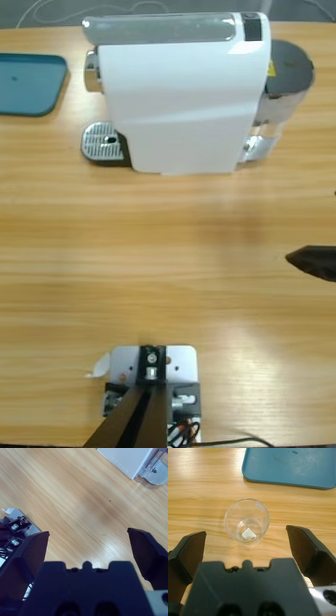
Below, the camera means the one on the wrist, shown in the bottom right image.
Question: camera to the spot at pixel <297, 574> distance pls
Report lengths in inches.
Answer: ~2.0 in

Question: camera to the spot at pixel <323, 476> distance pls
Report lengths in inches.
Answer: ~10.5 in

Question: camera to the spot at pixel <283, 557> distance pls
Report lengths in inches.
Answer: ~9.0 in

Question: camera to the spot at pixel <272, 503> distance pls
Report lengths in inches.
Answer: ~10.3 in

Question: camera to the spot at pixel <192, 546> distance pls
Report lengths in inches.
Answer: ~3.4 in

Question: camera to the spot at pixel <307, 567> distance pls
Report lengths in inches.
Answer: ~3.3 in

